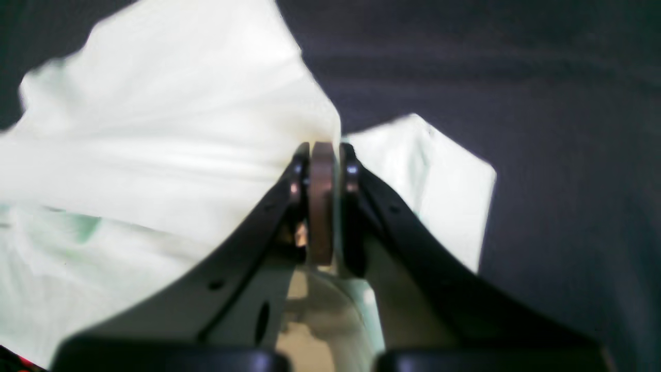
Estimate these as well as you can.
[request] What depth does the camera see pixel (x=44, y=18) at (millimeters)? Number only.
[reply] 198
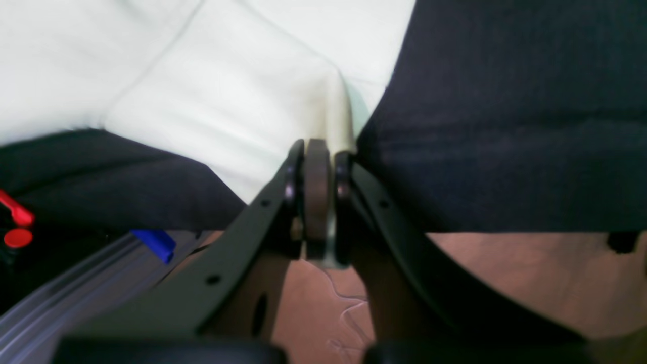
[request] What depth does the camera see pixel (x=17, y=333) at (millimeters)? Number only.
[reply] 252
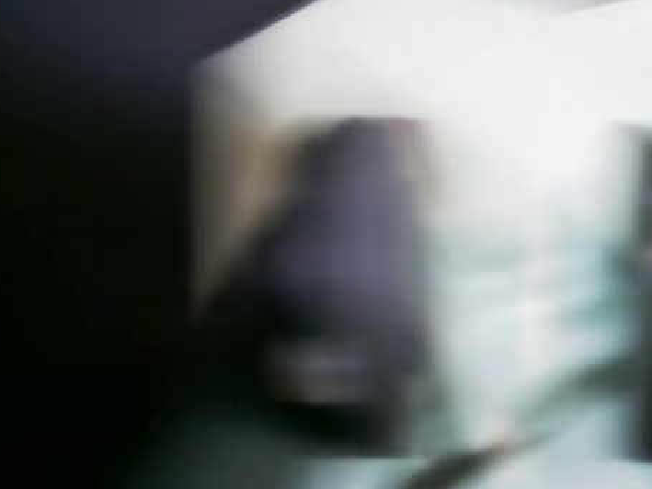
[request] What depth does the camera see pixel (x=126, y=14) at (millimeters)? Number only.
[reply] 233
